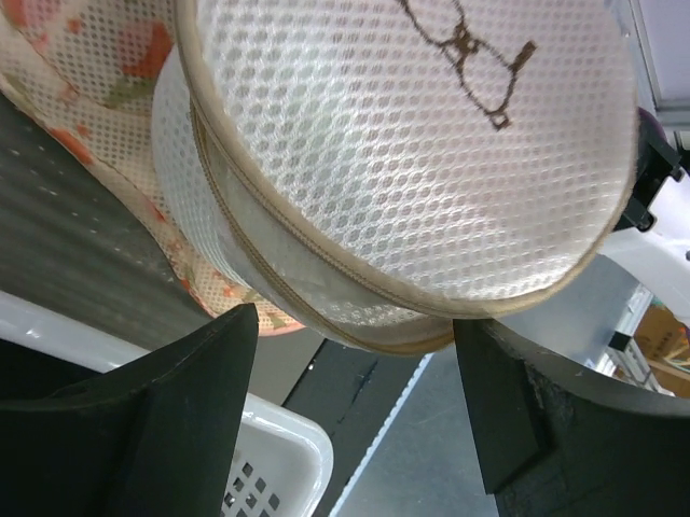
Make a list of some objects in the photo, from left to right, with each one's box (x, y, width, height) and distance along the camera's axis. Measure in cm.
white plastic basket: [0, 292, 333, 225]; 24.4 cm
floral mesh laundry bag: [0, 0, 302, 335]; 18.8 cm

